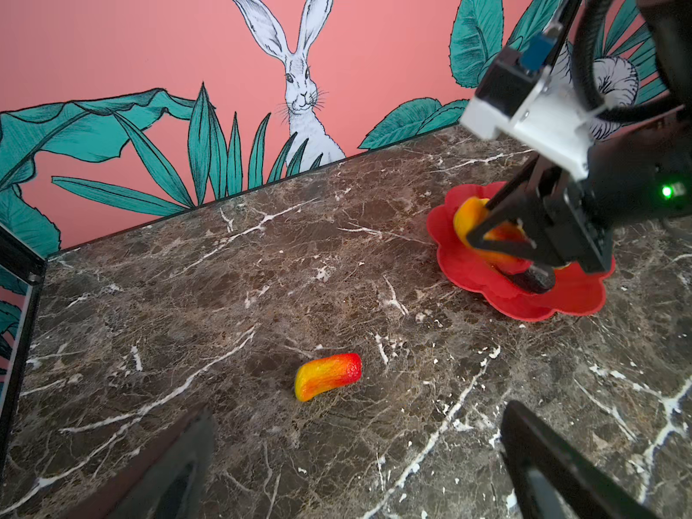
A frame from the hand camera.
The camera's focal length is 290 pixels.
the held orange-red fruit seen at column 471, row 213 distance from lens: 300 mm
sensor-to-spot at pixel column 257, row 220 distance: 545 mm
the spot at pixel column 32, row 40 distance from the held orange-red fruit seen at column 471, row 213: 560 mm
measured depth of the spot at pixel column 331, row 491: 299 mm
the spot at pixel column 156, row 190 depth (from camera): 539 mm
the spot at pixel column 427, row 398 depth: 343 mm
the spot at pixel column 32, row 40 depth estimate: 368 mm
